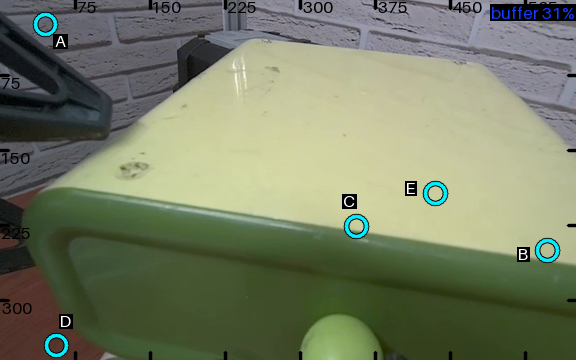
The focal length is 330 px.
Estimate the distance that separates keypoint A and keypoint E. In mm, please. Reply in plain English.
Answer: Approximately 587 mm.
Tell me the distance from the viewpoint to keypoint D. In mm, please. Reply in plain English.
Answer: Close to 292 mm.
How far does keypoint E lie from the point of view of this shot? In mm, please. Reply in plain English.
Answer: 98 mm or so.
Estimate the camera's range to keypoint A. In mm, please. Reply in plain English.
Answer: The depth is 493 mm.
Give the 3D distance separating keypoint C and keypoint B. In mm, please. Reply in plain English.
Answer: Straight line: 49 mm.
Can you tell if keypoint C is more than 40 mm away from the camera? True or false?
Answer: true
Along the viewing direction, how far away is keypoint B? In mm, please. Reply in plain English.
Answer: That's 79 mm.
